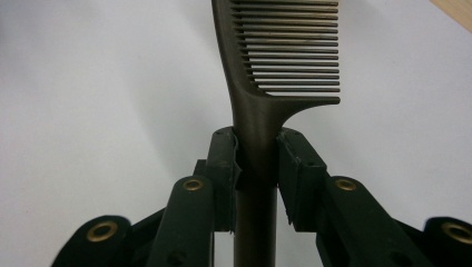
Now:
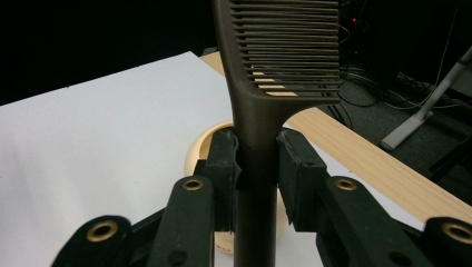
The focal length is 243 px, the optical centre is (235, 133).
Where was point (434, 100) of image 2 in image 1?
out of view
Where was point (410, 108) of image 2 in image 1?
out of view
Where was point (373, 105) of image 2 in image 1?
out of view
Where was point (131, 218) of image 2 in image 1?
[165, 6]
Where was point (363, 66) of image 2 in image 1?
out of view
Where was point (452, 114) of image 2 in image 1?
out of view
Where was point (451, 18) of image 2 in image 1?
out of view
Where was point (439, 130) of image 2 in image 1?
out of view
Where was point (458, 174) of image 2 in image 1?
out of view
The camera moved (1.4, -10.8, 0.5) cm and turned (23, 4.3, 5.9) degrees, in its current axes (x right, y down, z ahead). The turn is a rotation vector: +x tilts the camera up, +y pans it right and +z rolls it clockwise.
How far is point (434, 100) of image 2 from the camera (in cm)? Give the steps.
Same point in image 1: out of view, so can't triangulate
Depth by eye ≈ 126.8 cm
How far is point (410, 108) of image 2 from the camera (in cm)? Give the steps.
Same point in image 1: out of view, so can't triangulate
Depth by eye ≈ 148.0 cm
